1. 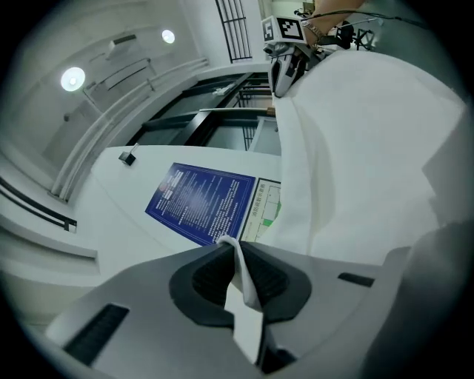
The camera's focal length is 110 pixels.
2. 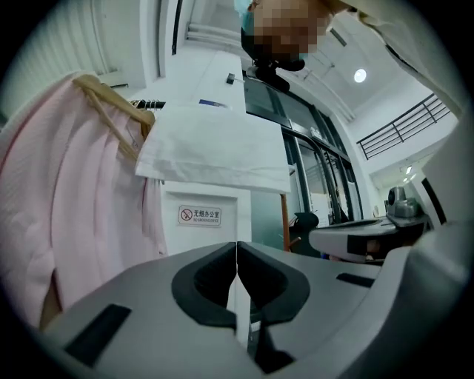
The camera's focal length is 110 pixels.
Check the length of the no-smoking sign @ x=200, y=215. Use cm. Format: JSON {"result_cm": 24.7}
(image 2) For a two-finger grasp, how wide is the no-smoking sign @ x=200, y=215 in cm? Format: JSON {"result_cm": 11.3}
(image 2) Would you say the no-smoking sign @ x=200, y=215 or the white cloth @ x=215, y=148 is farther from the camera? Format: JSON {"result": "no-smoking sign"}
